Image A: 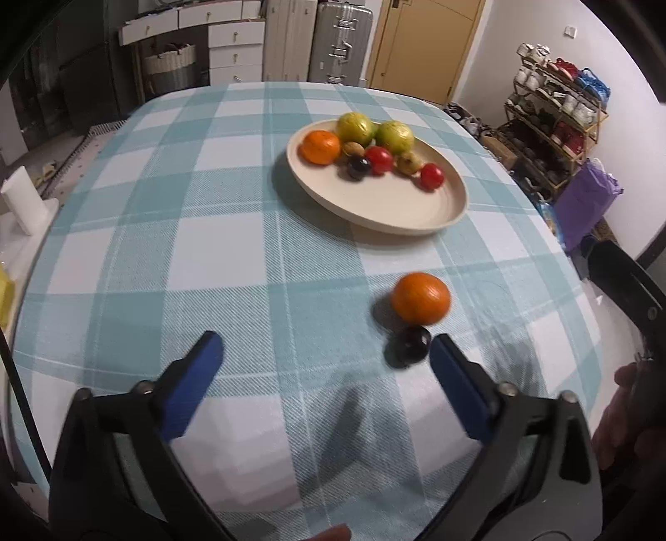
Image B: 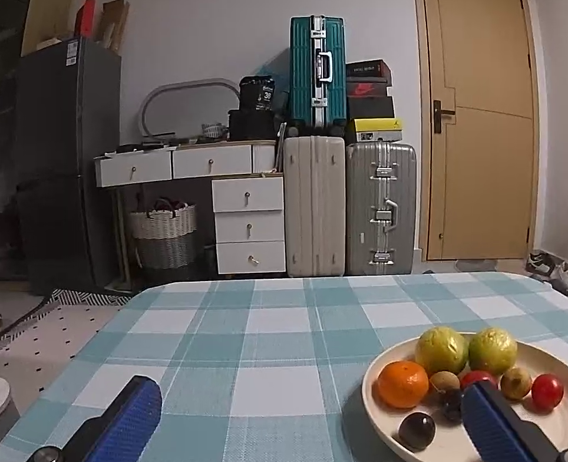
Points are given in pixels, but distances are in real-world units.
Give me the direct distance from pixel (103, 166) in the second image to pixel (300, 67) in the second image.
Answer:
1094 millimeters.
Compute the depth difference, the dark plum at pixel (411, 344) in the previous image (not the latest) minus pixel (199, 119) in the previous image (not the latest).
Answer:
-172 millimeters.
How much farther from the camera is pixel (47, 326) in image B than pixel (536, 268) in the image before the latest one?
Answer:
1192 millimeters.
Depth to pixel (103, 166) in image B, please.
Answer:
1683 millimeters.
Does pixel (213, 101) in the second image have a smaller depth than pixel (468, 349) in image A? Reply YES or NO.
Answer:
NO.
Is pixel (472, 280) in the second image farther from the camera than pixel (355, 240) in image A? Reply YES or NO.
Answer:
YES.
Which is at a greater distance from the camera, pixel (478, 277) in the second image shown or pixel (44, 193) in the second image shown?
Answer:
Pixel (44, 193) in the second image shown.
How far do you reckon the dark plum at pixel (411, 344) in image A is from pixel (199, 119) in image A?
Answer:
406 millimeters.
